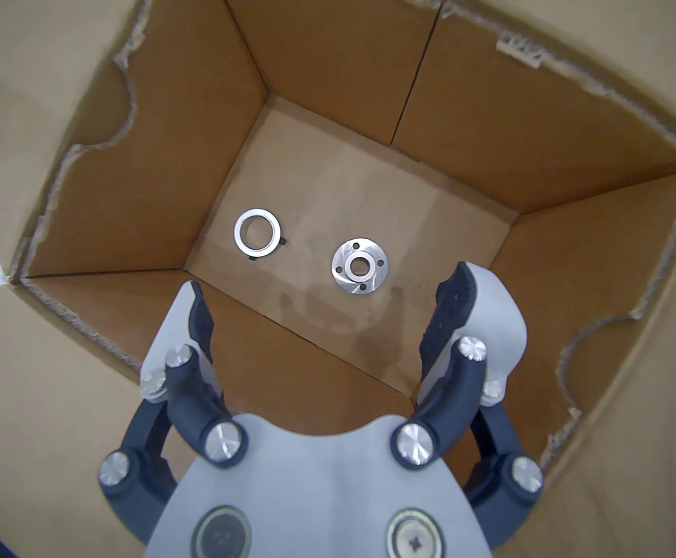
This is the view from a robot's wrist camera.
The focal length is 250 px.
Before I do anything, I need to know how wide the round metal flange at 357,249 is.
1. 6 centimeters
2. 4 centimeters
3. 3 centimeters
1
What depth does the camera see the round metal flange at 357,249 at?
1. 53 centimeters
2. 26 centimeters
2
